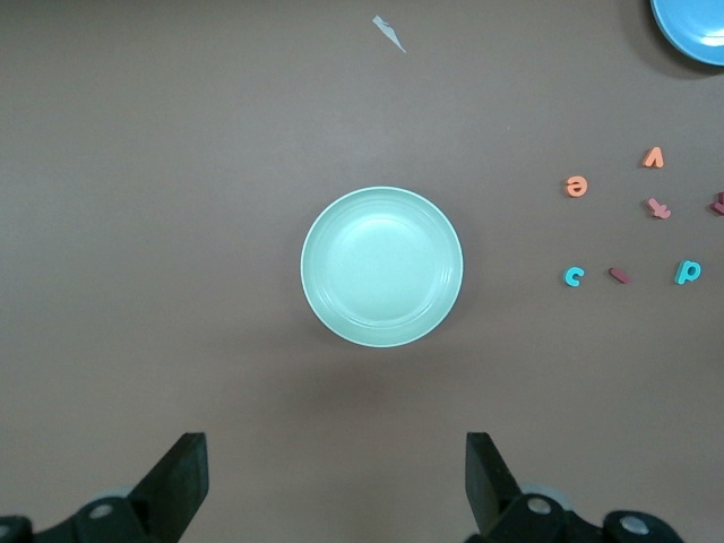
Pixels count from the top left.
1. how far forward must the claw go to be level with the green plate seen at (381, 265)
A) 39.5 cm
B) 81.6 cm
A
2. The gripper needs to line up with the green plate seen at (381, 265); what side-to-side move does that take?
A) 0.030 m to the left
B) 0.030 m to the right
B
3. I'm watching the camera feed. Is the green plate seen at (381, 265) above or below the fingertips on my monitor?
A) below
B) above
B
